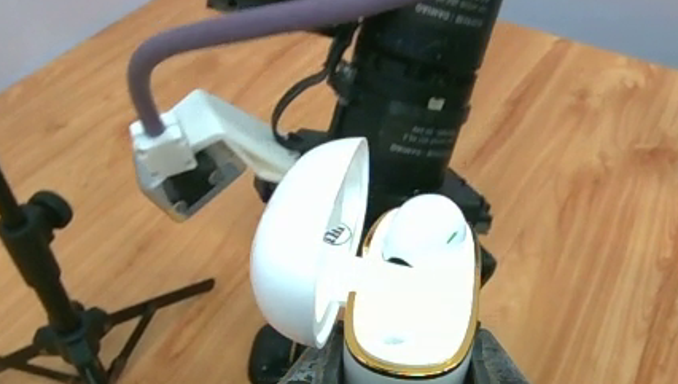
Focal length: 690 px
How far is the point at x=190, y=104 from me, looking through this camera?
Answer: The camera is 0.303 meters from the point at x=190, y=104.
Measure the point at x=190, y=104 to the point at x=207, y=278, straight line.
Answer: Roughly 0.248 meters in a straight line.
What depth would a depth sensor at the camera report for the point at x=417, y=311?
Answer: Somewhere near 0.117 meters.
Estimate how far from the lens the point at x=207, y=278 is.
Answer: The depth is 0.527 meters.
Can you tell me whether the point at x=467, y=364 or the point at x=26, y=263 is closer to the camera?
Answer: The closer one is the point at x=467, y=364.
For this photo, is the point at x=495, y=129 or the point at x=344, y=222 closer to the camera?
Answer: the point at x=344, y=222
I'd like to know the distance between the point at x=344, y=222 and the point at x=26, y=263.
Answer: Around 0.276 meters, point to point.
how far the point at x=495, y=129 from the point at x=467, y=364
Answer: Around 0.564 meters, point to point.
